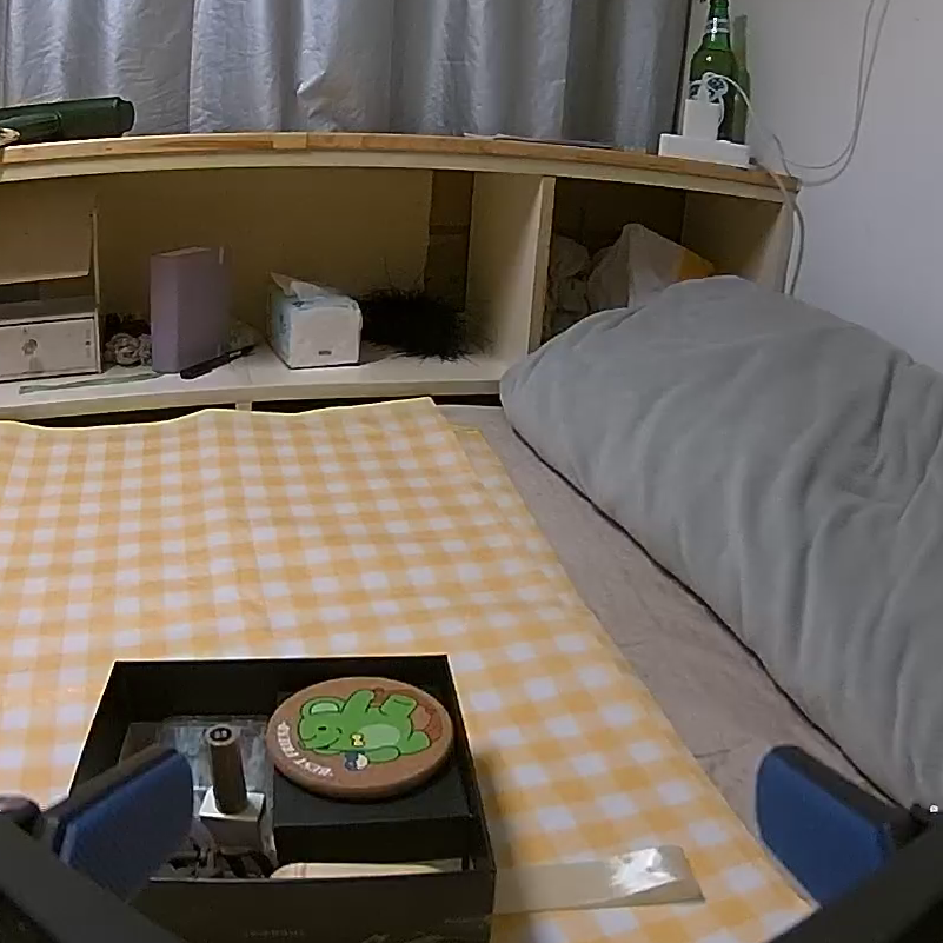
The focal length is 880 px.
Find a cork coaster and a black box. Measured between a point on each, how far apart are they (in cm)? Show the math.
Cork coaster: at (347, 737), depth ~ 44.8 cm
Black box: at (250, 923), depth ~ 34.6 cm
Difference across the image ~ 7.0 cm
Depth difference = 44.8 - 34.6 = 10.2 cm
Straight-line distance = sqrt(difference across the image**2 + depth difference**2) = sqrt(7.0**2 + 10.2**2) = 12.4 cm
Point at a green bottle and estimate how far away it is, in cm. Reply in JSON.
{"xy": [714, 57], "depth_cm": 107.5}
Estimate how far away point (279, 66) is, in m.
1.075
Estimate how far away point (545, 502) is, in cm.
84.9
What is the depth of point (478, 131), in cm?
119.6
